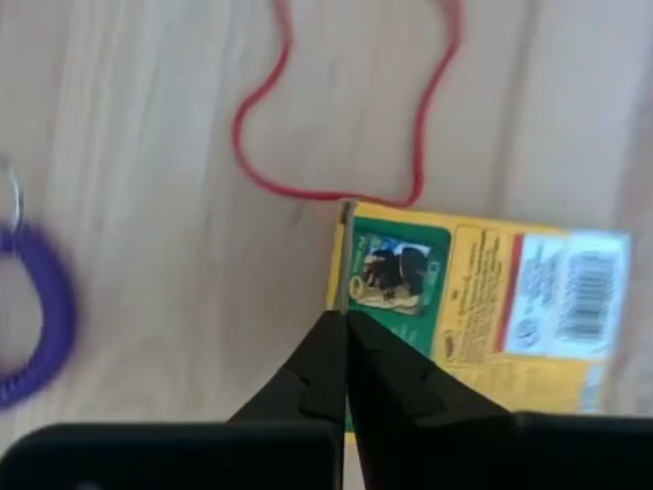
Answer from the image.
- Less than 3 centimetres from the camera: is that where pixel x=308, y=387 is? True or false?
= false
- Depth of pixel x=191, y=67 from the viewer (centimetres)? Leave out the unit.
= 13.5
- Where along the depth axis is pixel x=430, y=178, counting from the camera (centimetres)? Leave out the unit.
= 15.1
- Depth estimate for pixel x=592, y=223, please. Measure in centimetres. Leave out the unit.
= 16.3
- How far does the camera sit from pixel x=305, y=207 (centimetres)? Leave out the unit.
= 14.4
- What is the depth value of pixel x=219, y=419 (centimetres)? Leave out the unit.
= 14.4
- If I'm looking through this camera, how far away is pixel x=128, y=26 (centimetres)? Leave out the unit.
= 13.1
